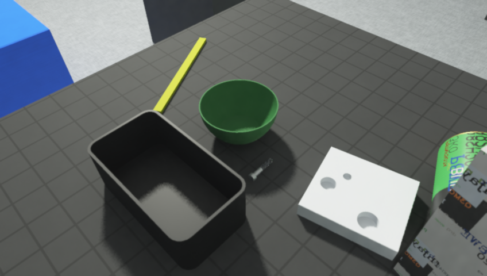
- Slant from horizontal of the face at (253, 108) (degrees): 53
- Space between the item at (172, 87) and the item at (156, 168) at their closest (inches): 2.3
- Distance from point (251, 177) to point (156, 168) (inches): 4.6
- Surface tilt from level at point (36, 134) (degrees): 0
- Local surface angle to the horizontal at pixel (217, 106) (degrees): 59
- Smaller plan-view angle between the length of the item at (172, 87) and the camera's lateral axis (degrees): 75
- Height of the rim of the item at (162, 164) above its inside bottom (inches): 2.2
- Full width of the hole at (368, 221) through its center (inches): 0.9
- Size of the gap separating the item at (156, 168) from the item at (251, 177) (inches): 1.4
